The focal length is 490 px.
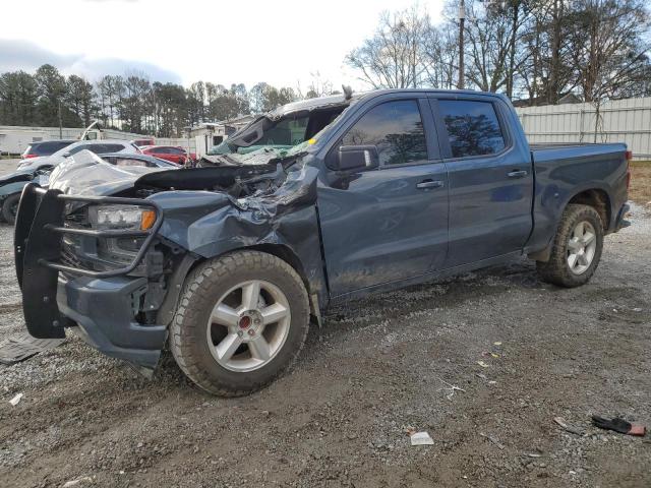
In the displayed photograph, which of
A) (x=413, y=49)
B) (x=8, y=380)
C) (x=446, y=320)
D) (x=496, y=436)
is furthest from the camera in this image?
(x=413, y=49)

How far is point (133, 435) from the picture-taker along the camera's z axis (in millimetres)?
2623

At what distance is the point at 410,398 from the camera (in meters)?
2.96

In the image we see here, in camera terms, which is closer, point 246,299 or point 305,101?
point 246,299

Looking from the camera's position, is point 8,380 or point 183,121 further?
point 183,121

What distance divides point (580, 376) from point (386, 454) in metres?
1.57

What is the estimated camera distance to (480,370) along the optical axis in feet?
10.9

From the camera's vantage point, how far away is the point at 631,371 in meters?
3.26

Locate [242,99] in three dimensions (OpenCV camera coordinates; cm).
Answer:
(-1167, -2041, 6950)

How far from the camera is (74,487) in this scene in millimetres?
2219

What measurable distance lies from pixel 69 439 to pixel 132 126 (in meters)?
79.5

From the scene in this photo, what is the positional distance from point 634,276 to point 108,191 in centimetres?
547

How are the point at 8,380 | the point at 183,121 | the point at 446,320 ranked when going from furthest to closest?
the point at 183,121 → the point at 446,320 → the point at 8,380

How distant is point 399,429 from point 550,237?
2.98m

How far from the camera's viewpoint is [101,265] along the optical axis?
289 cm

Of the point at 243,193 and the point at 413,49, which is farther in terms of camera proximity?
the point at 413,49

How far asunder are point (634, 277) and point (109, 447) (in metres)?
5.48

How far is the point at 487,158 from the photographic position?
13.7 ft

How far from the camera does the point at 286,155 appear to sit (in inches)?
135

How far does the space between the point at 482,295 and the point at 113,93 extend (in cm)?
8028

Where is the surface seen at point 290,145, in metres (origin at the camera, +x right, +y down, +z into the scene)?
(-0.29, -0.80, 4.04)

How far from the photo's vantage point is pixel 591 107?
2031 centimetres

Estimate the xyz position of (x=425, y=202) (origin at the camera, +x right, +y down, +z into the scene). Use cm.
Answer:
(76, -31, 376)
